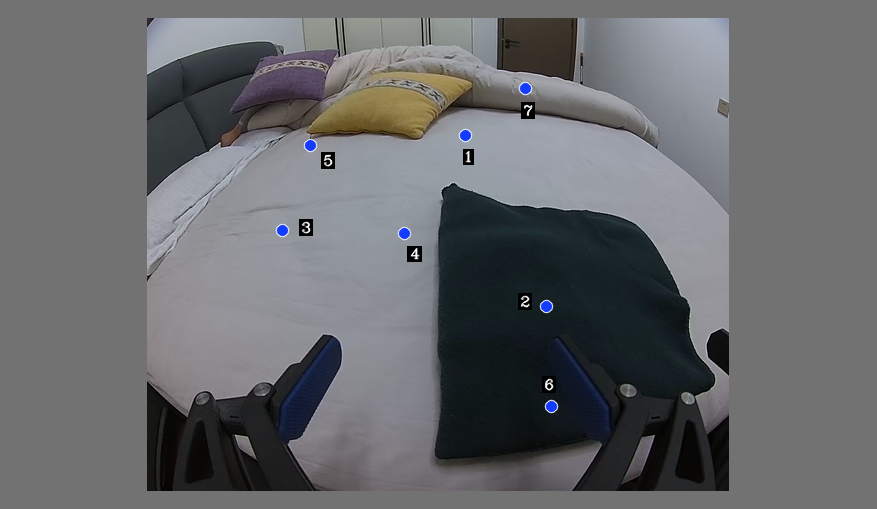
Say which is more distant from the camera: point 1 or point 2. point 1
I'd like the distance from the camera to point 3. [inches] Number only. 13.4
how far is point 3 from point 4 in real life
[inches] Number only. 8.0
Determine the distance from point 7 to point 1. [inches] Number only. 15.0
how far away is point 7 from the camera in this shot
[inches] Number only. 27.9
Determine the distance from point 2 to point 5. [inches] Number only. 29.8
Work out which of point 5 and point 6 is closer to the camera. point 6
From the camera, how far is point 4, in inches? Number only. 12.5
